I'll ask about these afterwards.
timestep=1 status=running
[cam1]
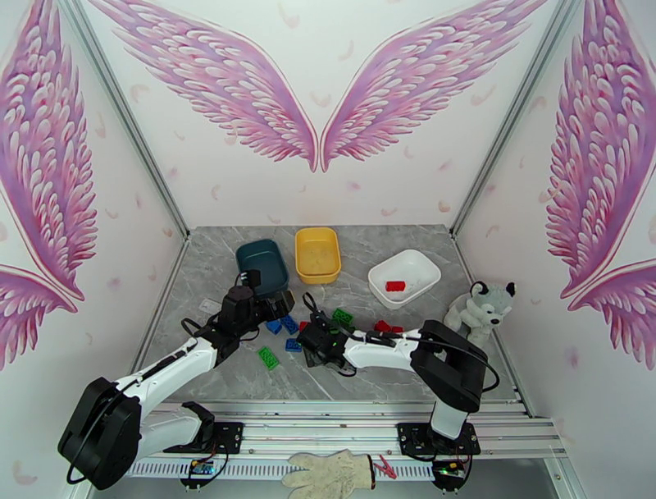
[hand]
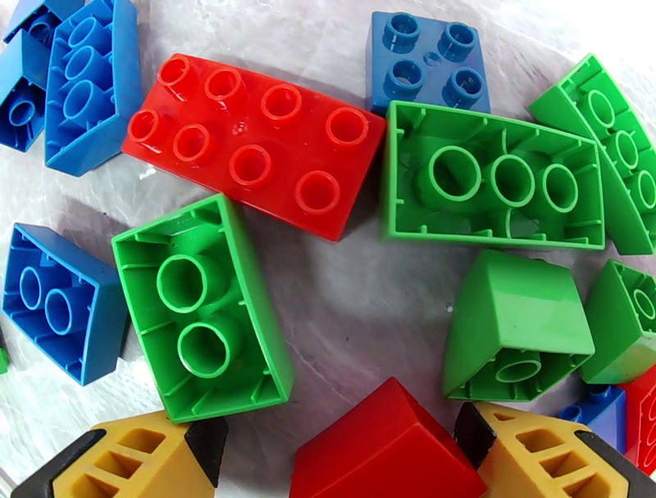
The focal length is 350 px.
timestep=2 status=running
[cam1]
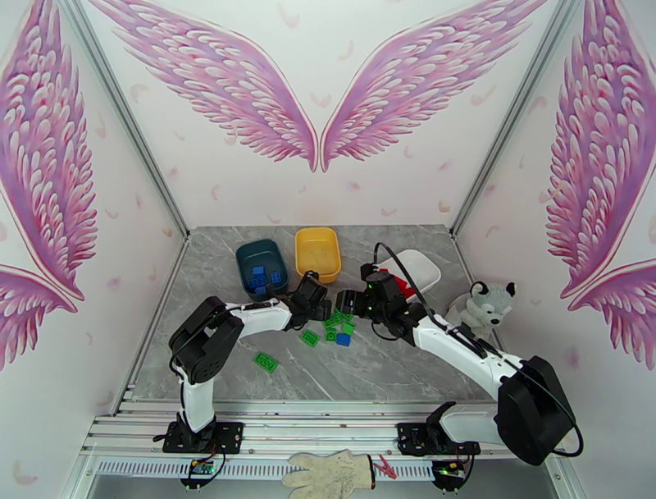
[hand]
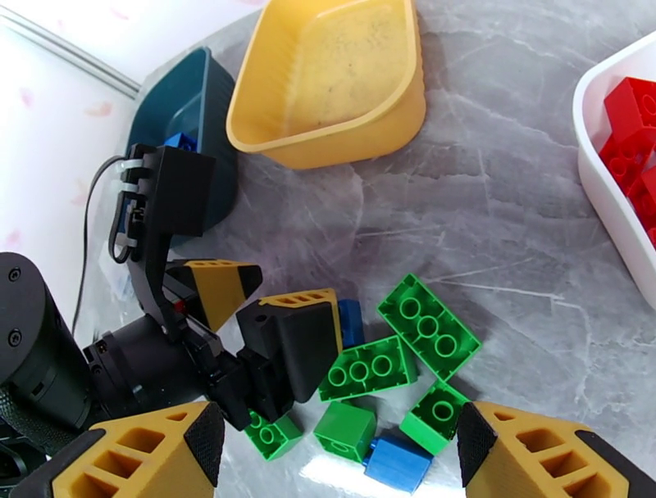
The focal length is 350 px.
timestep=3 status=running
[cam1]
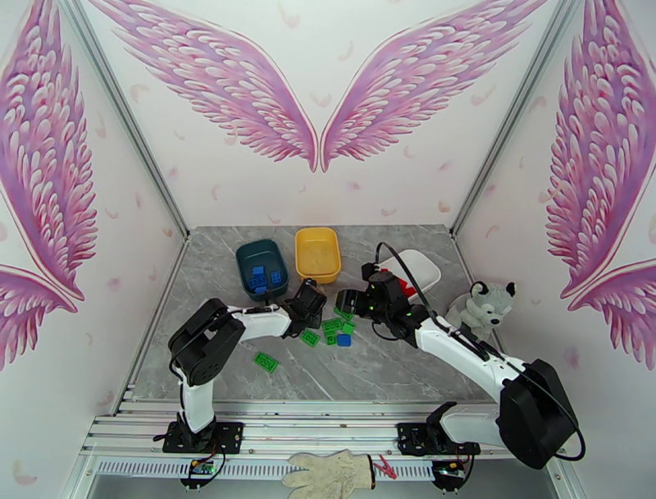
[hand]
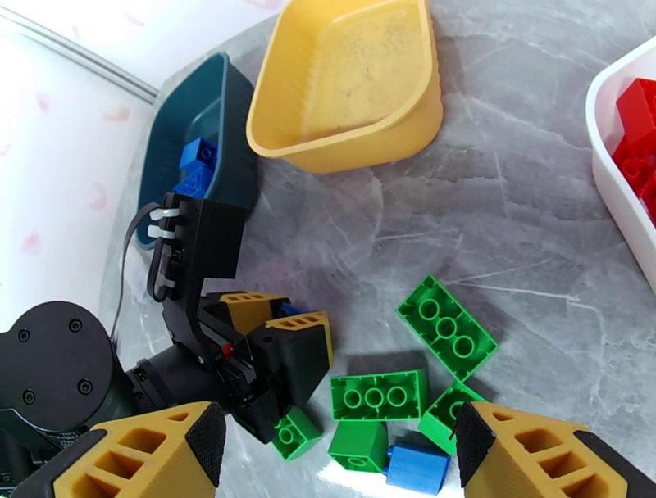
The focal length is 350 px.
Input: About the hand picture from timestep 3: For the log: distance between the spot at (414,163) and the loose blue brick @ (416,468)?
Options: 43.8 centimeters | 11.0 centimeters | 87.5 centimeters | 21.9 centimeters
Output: 21.9 centimeters
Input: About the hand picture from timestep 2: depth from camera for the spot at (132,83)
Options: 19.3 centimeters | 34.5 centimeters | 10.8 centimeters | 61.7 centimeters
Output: 61.7 centimeters
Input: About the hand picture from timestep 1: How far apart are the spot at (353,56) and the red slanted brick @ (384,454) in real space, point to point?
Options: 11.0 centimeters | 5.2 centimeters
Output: 11.0 centimeters
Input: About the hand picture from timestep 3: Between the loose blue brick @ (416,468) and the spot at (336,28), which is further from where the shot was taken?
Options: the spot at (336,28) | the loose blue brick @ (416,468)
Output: the spot at (336,28)
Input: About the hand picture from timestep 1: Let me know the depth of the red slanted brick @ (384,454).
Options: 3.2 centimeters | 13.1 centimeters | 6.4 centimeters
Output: 6.4 centimeters
